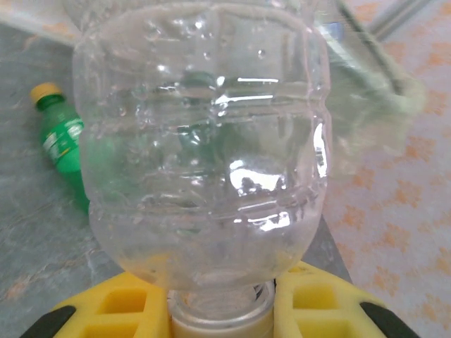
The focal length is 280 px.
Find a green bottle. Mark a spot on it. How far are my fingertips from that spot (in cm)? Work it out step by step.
Where the fingertips would meet: pixel (225, 272), depth ≈ 9.4 cm
Green bottle: pixel (61, 128), depth ≈ 28.0 cm
Ahead = object depth - fingertip depth = 28.0 - 9.4 = 18.6 cm
Right of the fingertips ≈ -16.5 cm
Down from the fingertips ≈ -7.7 cm
Distance = √(ahead² + right² + down²) = √(18.6² + (-16.5)² + (-7.7)²) = 26.0 cm
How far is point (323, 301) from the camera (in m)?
0.07
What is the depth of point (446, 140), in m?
0.52
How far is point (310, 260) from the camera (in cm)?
51.3
